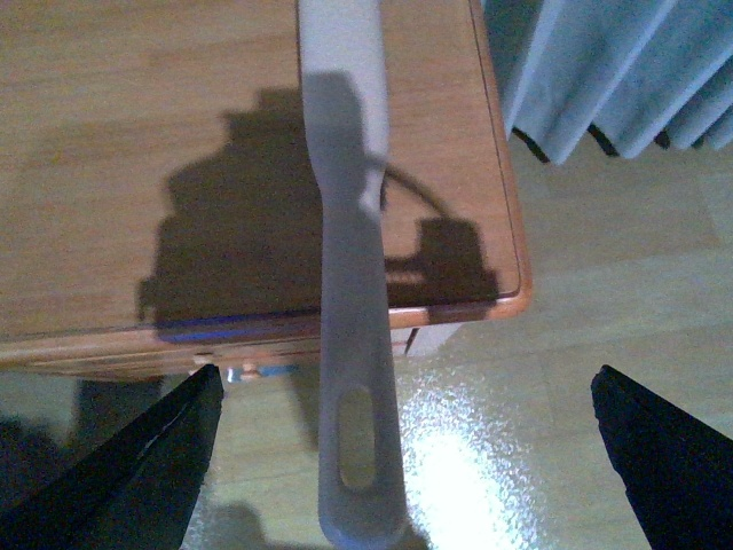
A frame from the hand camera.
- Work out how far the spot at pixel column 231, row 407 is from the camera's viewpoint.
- ~71.4 cm
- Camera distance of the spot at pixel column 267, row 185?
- ~24.9 cm
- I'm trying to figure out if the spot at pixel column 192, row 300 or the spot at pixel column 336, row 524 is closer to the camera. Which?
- The spot at pixel column 336, row 524
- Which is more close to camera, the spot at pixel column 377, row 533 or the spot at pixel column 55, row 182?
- The spot at pixel column 377, row 533
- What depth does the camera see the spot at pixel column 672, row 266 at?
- ~74.2 cm
